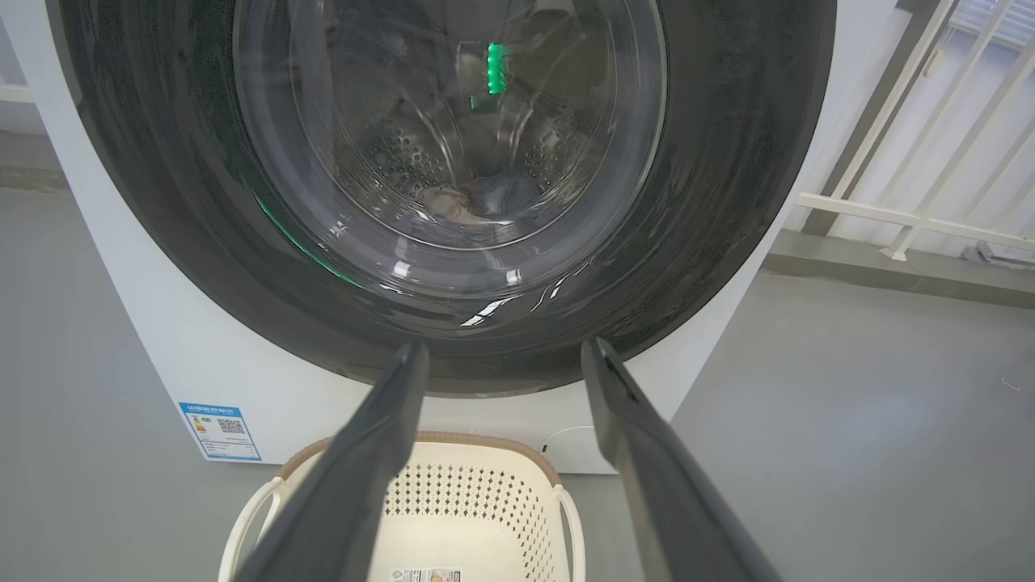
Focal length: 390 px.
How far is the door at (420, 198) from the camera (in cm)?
25.5
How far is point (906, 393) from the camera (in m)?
0.773
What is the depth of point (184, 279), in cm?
30.1
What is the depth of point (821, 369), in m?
0.803
